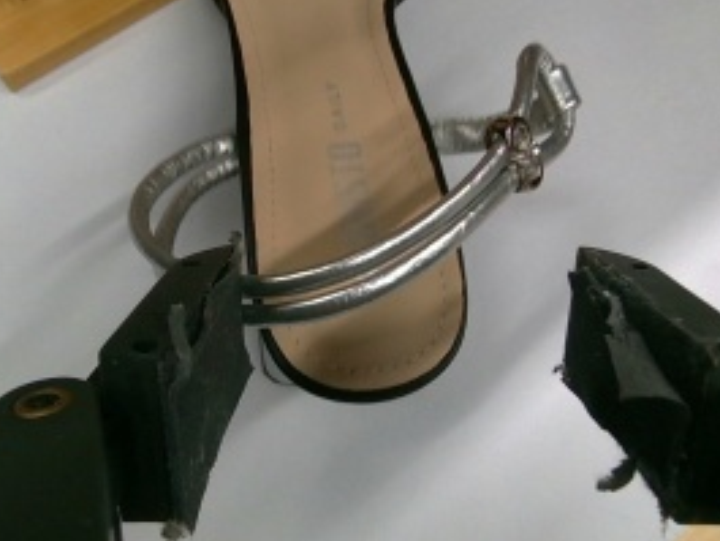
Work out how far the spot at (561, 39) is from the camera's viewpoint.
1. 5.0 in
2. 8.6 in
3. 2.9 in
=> 2. 8.6 in
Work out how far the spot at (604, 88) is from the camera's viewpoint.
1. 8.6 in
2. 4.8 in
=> 1. 8.6 in
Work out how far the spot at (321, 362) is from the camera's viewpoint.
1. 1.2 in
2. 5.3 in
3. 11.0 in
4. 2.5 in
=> 2. 5.3 in
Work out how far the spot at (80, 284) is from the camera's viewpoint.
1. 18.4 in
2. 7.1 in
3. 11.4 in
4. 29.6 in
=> 2. 7.1 in
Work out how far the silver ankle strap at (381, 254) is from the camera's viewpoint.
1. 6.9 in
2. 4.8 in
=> 2. 4.8 in
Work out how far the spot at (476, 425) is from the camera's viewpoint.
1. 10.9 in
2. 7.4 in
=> 2. 7.4 in
